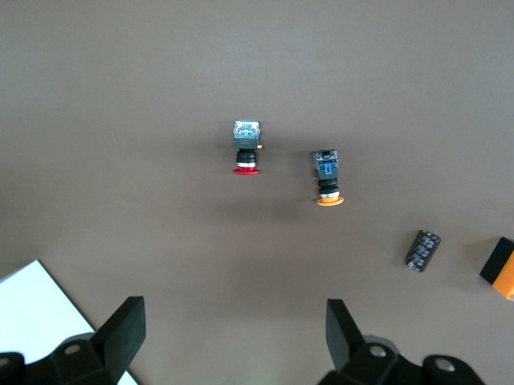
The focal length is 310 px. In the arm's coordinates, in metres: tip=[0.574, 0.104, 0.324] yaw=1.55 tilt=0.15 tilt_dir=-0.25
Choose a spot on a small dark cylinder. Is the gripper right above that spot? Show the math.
Small dark cylinder: at (422, 251)
Spot straight below the gripper: (257, 177)
Gap right in the image: about 0.261 m
Gap up in the image: about -0.116 m
Image right, in the arm's axes = (cos(yaw), sin(yaw)) = (cos(1.55), sin(1.55)) = (0.021, 1.000)
Image up, in the arm's axes = (-sin(yaw), cos(yaw)) = (-1.000, 0.021)
Move = gap right * image right + gap up * image up = 0.261 * (0.021, 1.000) + (-0.116) * (-1.000, 0.021) = (0.121, 0.259) m
Goal = tip + move = (0.574, 0.104) + (0.121, 0.259) = (0.695, 0.363) m
Length of the move = sqrt(0.121^2 + 0.259^2) = 0.286 m
Lined up (within 0.02 m)? 0.286 >= 0.02, so no
